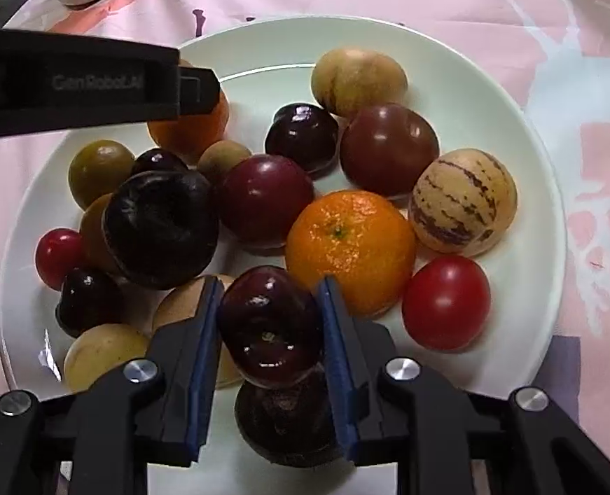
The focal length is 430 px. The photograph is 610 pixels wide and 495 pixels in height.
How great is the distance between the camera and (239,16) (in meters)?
0.294

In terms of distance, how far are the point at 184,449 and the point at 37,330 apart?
15.3 cm

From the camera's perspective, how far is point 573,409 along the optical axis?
13.0 cm

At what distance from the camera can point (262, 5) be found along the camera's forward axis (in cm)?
29.6

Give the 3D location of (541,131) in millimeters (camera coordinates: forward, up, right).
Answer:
(190, 54, 122)

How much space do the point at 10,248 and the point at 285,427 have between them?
0.165 metres

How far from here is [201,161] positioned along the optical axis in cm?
19.4

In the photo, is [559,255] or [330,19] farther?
[330,19]

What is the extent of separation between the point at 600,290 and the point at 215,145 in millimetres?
183

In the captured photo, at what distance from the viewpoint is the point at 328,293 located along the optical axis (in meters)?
0.114

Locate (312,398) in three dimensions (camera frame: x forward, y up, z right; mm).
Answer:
(132, -49, 3)

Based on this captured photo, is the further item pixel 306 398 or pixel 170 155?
pixel 170 155

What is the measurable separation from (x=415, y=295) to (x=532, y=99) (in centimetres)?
14.0

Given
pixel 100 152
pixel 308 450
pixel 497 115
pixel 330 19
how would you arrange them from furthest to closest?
pixel 330 19, pixel 100 152, pixel 497 115, pixel 308 450

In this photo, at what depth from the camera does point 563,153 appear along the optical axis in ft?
0.592

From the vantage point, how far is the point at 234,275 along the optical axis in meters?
0.187

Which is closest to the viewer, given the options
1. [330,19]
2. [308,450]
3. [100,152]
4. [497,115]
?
[308,450]

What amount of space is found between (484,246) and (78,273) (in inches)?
6.52

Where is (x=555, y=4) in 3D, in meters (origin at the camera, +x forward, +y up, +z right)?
(0.230, 0.161, 0.182)

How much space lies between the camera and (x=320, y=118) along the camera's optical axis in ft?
0.608

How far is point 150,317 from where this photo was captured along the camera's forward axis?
185 millimetres

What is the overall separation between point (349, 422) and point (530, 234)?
0.353 ft

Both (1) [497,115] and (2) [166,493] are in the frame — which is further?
(1) [497,115]
